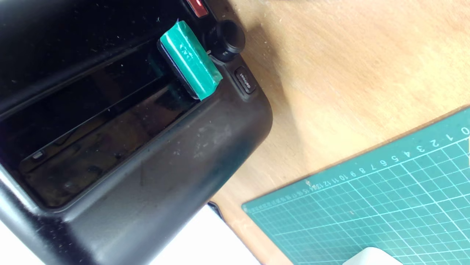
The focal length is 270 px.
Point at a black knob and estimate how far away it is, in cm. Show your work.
Pixel: (226, 36)
Opposite edges: (213, 55), (239, 26)
Size in pixels = √((239 − 213)² + (55 − 26)²) = 39 px
Actual size ≈ 3.6 cm
Depth = focal length × actual size ÷ size in pixels = 270 × 3.6 ÷ 39 = 24.9 cm
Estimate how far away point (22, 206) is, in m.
0.150
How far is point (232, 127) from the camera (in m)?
0.244
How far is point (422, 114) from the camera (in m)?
0.225
